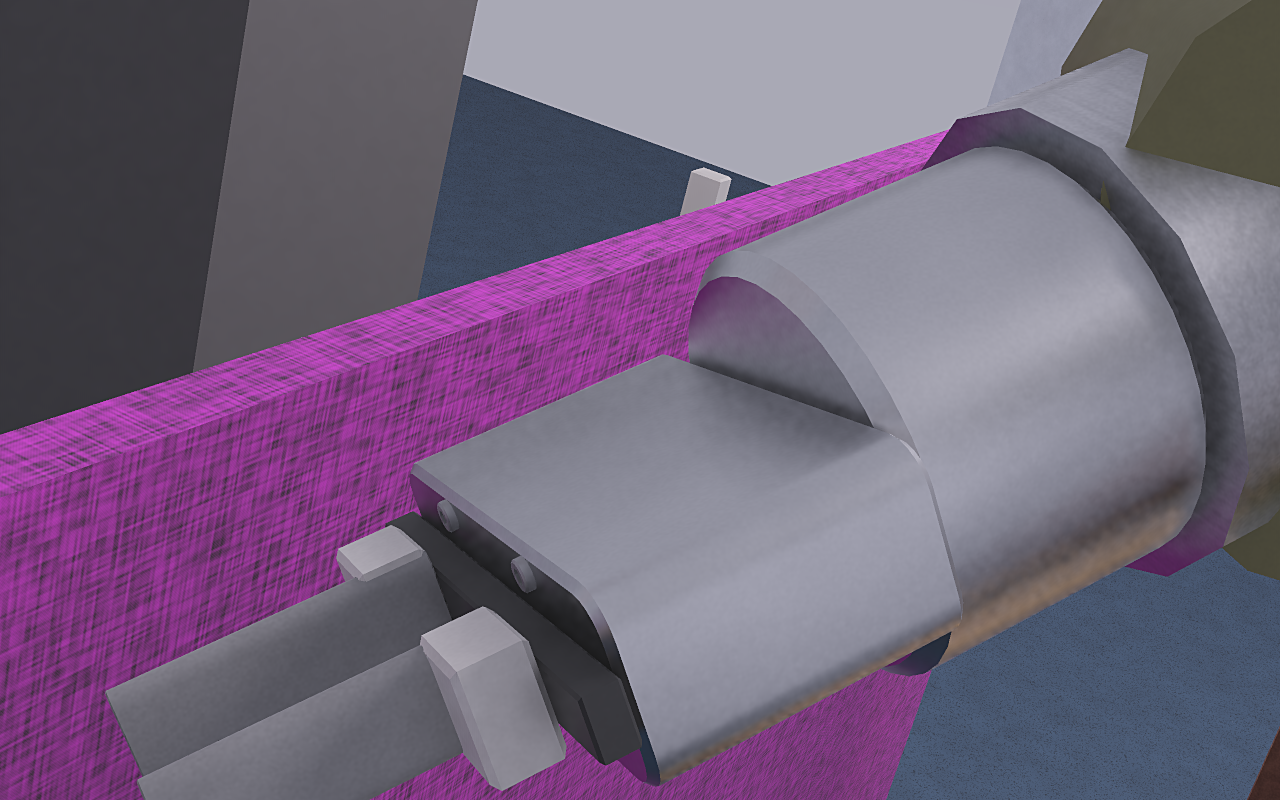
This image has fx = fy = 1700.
Q: In this picture, how far from the camera is point (791, 321)? A rough figure will do. Don't use digits.
A: Twenty-four centimetres.
Q: What depth does the camera see point (705, 484) at? A rough figure will do. Don't use digits.
A: Twenty-three centimetres.
Q: Does the gap between the lens and point (1140, 613) exceed 500 centimetres? (Y/N)
A: N.
